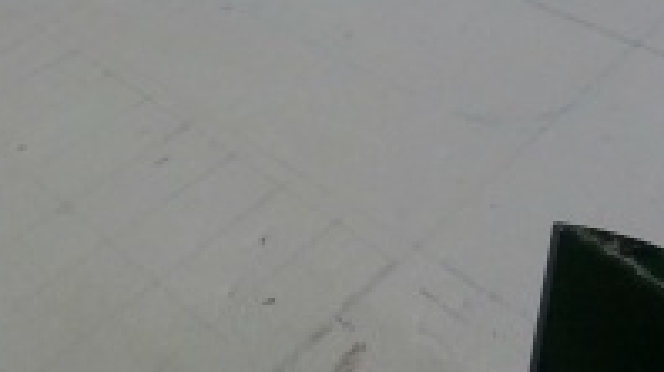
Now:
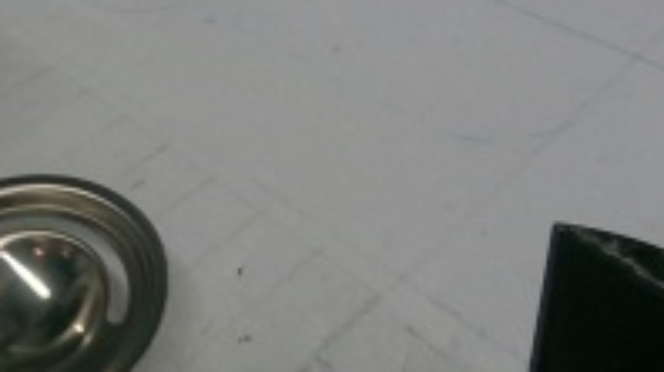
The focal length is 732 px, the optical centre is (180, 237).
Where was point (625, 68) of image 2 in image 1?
[625, 55]
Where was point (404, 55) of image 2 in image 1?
[414, 41]
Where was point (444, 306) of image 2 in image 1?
[457, 272]
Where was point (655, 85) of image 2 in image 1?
[654, 70]
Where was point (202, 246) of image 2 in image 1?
[226, 217]
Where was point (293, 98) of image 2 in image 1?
[309, 81]
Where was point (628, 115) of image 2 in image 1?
[629, 98]
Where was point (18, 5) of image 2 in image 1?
out of view
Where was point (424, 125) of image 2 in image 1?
[435, 107]
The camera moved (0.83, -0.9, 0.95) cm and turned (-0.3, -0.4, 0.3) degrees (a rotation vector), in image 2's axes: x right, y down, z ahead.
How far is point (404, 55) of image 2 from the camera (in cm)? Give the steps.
Same point in image 1: (414, 41)
Lens distortion: small
Corrected for the turn = (414, 41) rotated by (0.3, 0.4, -0.3) degrees = (419, 35)
Parallax in y = 35 − 55 = -20 px
Pixels from centre = 35 − 237 = -202 px
Depth = (focal length × move down − pixels from centre × move ahead) ÷ parallax = (732 × (-0.9) − (-202) × 0.95) ÷ (-20) = (-658.8 − (-191.9)) ÷ (-20) = -466.9 ÷ (-20) = 23.3 cm
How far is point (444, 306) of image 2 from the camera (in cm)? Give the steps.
Same point in image 1: (457, 272)
Lens distortion: small
Corrected for the turn = (457, 272) rotated by (0.3, 0.4, -0.3) degrees = (463, 267)
Parallax in y = 267 − 306 = -39 px
Pixels from centre = 267 − 237 = 30 px
Depth = (focal length × move down − pixels from centre × move ahead) ÷ parallax = (732 × (-0.9) − 30 × 0.95) ÷ (-39) = (-658.8 − 28.5) ÷ (-39) = -687.3 ÷ (-39) = 17.6 cm
